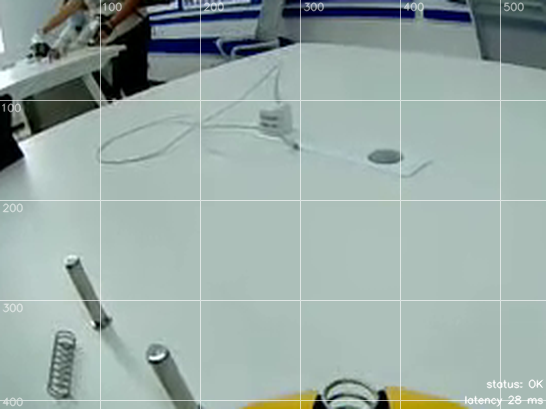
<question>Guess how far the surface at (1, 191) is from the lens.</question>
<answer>57.5 centimetres</answer>
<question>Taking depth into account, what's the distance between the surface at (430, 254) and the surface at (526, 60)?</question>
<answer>125.3 centimetres</answer>
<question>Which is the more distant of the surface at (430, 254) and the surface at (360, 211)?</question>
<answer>the surface at (360, 211)</answer>
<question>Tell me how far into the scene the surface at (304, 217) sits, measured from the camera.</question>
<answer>38.8 centimetres</answer>
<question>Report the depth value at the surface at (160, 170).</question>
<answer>53.1 centimetres</answer>
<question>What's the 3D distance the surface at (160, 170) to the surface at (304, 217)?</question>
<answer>23.0 centimetres</answer>
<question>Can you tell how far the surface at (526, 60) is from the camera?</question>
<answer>119.7 centimetres</answer>
